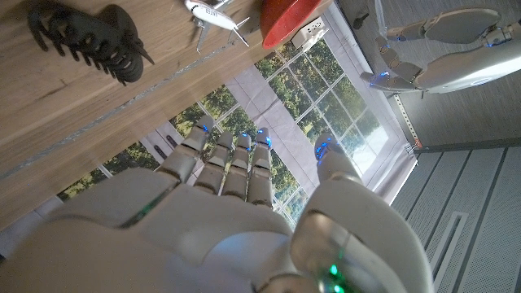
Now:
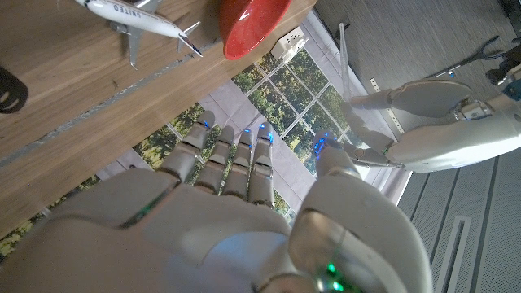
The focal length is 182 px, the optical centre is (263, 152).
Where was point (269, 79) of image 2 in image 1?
[288, 66]
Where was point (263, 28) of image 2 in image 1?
[295, 21]
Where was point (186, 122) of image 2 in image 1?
[213, 101]
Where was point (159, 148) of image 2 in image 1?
[191, 123]
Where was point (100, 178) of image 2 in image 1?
[143, 144]
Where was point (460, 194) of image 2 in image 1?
[461, 191]
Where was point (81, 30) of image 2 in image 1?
[176, 24]
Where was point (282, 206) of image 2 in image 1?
[292, 183]
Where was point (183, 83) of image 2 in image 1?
[219, 66]
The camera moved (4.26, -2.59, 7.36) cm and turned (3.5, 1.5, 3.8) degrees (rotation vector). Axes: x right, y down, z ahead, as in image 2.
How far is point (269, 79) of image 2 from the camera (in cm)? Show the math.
Same point in image 1: (288, 66)
Lens distortion: small, but non-square pixels can throw off triangulation
Depth by eye ≈ 72.7 cm
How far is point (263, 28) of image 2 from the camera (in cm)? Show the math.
Same point in image 1: (295, 21)
Lens distortion: small, but non-square pixels can throw off triangulation
Depth by eye ≈ 37.9 cm
